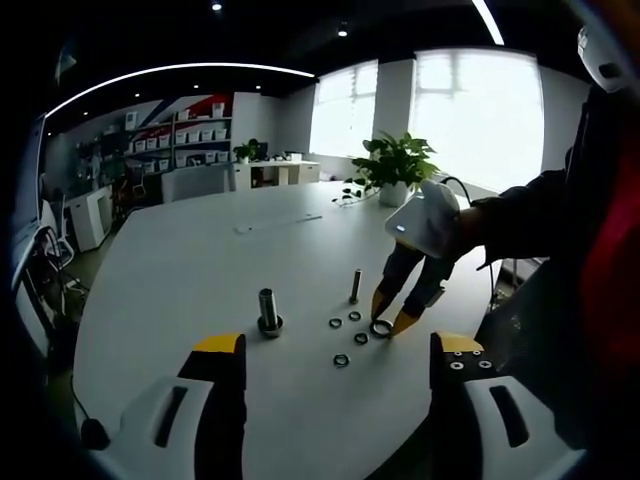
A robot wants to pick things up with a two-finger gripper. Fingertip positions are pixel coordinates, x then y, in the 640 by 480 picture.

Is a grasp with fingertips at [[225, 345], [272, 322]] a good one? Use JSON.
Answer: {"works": false, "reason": "finger_hits_object"}

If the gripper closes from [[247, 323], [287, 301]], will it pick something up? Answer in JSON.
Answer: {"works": true}

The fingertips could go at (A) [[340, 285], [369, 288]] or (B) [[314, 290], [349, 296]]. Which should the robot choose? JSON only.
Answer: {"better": "A", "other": "misses"}

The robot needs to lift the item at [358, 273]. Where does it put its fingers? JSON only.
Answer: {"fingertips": [[343, 288], [366, 285]]}

